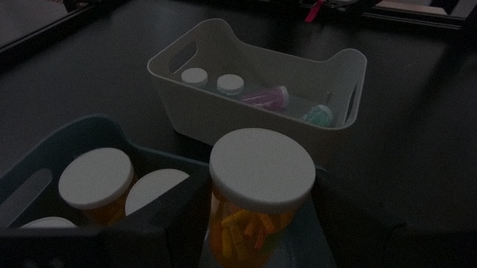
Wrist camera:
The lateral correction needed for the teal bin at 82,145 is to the left.
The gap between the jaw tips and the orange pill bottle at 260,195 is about 2.5 cm.
